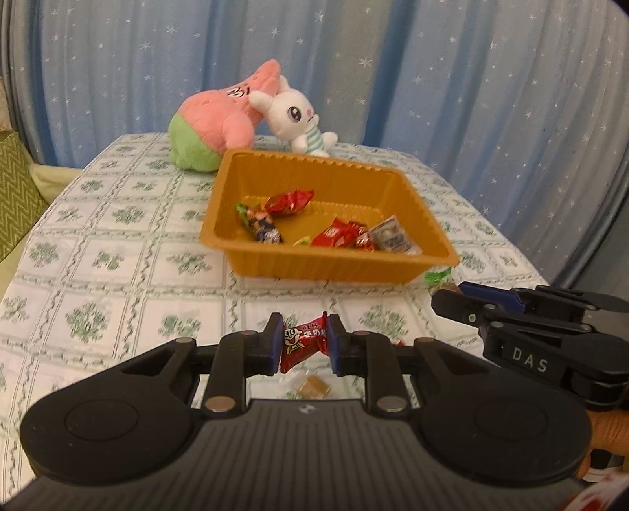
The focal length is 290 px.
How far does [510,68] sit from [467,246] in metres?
0.653

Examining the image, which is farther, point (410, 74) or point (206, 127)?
point (410, 74)

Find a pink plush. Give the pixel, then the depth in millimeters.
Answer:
(212, 126), 403 millimeters

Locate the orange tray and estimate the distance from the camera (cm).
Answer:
(334, 271), 30.1 cm

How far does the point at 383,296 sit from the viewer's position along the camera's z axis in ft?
1.040

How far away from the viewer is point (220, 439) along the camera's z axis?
0.048 metres

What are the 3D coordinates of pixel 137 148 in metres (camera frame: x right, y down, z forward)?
(-0.357, -0.210, 0.517)

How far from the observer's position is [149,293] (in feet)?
0.859

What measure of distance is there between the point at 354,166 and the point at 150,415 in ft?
1.358

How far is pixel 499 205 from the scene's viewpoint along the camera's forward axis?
0.840 metres

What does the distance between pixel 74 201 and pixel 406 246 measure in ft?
1.579

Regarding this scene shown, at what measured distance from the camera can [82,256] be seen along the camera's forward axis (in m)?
0.273

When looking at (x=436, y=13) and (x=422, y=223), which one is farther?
(x=436, y=13)

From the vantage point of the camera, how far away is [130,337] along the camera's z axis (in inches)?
8.61

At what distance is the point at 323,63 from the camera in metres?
0.663

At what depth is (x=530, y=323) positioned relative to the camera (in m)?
0.116

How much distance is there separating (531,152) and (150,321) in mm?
1040

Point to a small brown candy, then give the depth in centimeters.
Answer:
(313, 385), 21.2 centimeters

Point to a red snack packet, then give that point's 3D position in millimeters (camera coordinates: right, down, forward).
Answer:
[304, 341], at (-1, 46, 141)

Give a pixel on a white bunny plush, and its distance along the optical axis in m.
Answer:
(299,122), 0.474 m

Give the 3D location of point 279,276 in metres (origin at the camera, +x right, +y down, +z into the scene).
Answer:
(-0.029, 0.030, 0.308)

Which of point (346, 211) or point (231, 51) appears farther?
point (231, 51)
